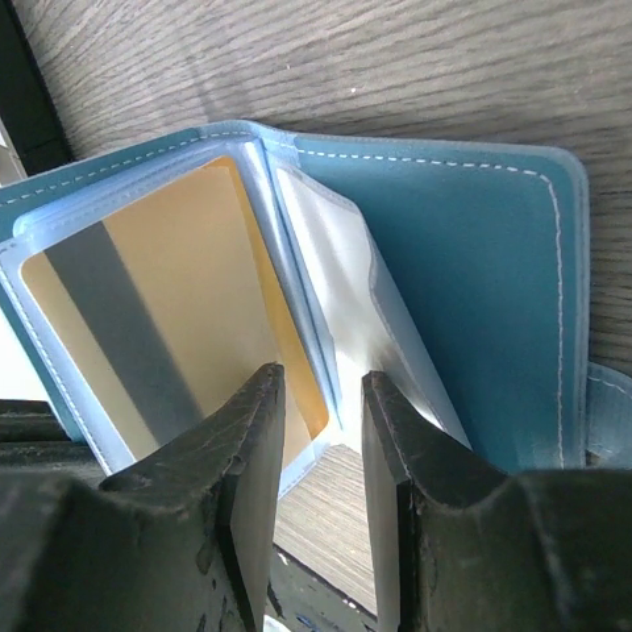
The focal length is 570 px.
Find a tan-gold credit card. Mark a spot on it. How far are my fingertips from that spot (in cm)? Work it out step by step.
Where the fingertips would meet: pixel (321, 382), depth ≈ 14.9 cm
Tan-gold credit card: pixel (157, 295), depth ≈ 12.9 cm
Ahead = object depth − fingertip depth = 12.9 − 14.9 = -2.0 cm
Right of the fingertips ≈ -3.7 cm
Down from the fingertips ≈ -2.2 cm
Straight-line distance = √(ahead² + right² + down²) = √((-2.0)² + (-3.7)² + (-2.2)²) = 4.7 cm
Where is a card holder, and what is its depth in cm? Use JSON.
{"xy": [418, 236], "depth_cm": 11.1}
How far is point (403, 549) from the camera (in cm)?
7.2
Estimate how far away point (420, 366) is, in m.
0.126
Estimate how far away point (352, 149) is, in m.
0.111
